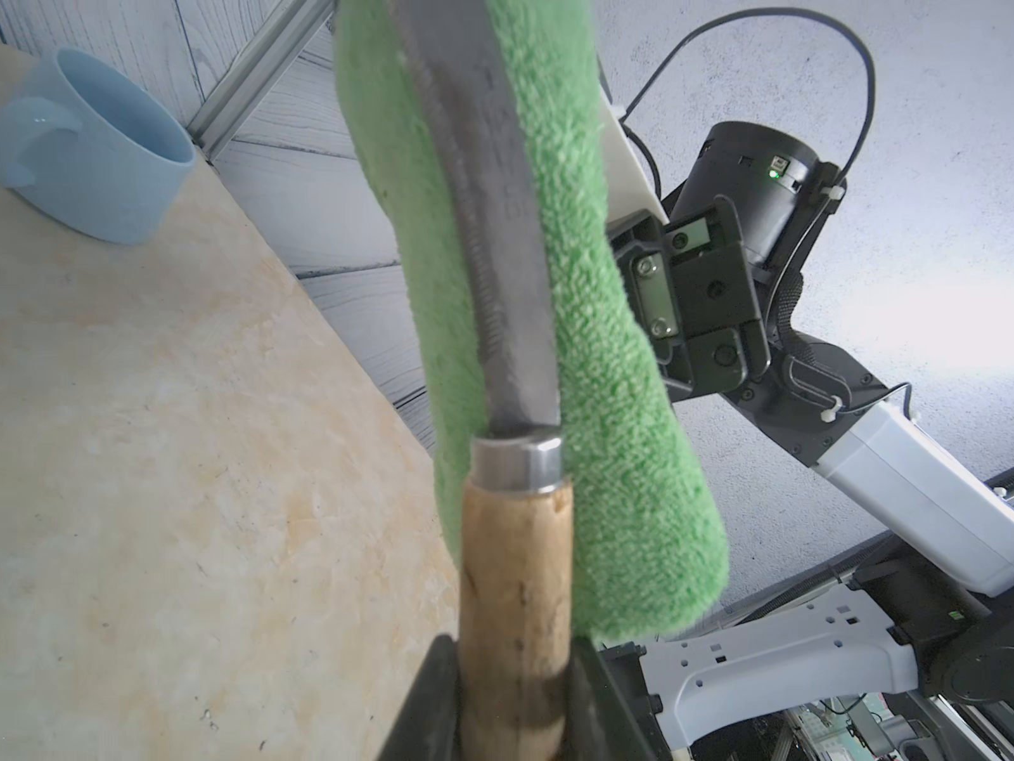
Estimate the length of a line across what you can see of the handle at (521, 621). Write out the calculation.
True size ~ 1.8 cm
Edges: (460, 620), (570, 623)
Size in the image = sqrt((570 - 460)**2 + (623 - 620)**2) = 110 px
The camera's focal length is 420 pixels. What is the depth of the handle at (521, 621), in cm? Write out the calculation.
Depth = focal length * true size / size in the image = 420 * 1.8 / 110 = 6.9 cm
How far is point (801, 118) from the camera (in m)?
0.491
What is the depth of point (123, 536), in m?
0.242
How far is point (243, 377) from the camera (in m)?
0.383
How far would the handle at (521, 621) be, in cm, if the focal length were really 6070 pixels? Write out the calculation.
Depth = focal length * true size / size in the image = 6070 * 1.8 / 110 = 99.3 cm
